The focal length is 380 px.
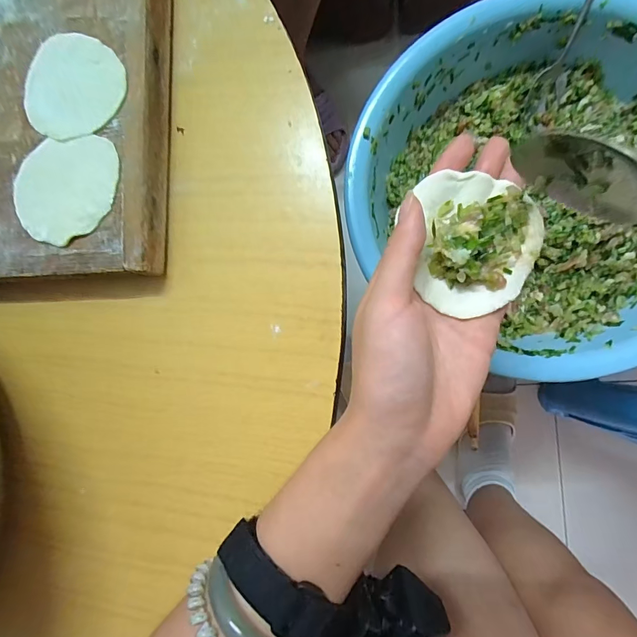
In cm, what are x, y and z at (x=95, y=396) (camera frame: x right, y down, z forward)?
(-15.9, 5.6, 27.5)

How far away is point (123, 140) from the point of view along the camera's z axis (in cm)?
24.5

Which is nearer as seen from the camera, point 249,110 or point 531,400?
point 249,110

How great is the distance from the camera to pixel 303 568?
0.183m

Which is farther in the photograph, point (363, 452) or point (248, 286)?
point (248, 286)

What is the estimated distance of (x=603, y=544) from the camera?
0.637 meters

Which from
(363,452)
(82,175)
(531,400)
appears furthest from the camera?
(531,400)

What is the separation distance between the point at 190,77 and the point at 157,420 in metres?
0.241

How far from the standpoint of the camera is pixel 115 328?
0.273 metres

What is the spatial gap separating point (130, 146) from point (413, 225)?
18.7cm

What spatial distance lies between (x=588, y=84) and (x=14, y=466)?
0.594 metres

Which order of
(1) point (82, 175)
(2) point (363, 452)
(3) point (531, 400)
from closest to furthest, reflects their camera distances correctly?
(2) point (363, 452) < (1) point (82, 175) < (3) point (531, 400)

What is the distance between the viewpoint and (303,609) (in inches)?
7.07

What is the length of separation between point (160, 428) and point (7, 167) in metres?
0.204

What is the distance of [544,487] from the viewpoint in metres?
0.690

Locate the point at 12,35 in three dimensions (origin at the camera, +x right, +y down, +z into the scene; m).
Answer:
(-0.208, -0.192, 0.261)

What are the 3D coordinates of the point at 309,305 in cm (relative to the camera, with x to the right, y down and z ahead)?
(-0.6, -0.9, 24.6)

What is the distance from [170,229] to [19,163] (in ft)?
0.357

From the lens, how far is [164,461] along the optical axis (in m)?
0.262

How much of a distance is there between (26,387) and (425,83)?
0.436 m

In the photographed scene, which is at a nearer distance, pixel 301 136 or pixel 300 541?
pixel 300 541

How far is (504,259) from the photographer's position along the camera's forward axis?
8.03 inches

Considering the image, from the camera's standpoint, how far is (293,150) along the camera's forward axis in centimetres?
25.3
